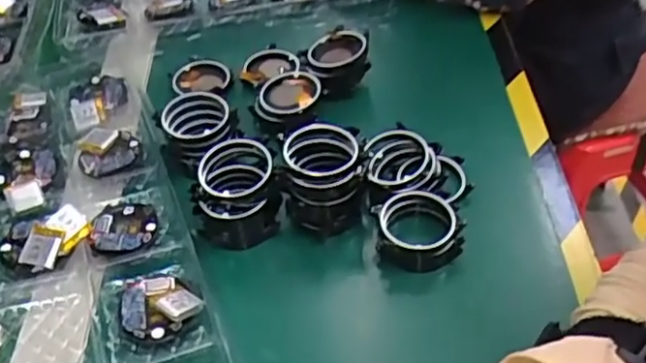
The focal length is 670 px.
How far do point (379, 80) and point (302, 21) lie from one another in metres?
0.089

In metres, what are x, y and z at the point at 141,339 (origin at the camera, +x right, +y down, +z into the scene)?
(-0.098, 0.086, 0.370)

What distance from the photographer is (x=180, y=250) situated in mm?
403

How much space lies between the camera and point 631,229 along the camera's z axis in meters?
1.382

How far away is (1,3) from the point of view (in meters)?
0.615

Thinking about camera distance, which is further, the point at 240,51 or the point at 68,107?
the point at 240,51

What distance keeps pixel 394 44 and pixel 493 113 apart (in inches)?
5.89

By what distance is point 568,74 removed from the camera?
30.84 inches

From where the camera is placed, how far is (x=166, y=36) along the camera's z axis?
563mm

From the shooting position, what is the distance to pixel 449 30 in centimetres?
58.5

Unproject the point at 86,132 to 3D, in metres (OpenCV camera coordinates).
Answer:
(-0.173, -0.036, 0.493)

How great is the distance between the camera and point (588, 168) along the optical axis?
91.5cm

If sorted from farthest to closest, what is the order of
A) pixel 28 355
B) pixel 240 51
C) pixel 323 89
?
pixel 240 51, pixel 323 89, pixel 28 355

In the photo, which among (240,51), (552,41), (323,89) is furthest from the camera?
(552,41)

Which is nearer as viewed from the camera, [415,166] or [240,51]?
[415,166]

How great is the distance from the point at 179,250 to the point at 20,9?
347 mm

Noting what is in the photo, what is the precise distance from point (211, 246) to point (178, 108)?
10.3 cm

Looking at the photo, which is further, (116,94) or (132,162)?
(116,94)

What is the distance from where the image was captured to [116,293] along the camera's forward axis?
39.5 cm

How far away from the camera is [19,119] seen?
19.82 inches

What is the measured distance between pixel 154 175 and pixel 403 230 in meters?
0.171

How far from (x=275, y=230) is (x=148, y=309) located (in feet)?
0.296

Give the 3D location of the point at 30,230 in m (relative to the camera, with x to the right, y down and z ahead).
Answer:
(-0.175, 0.029, 0.406)
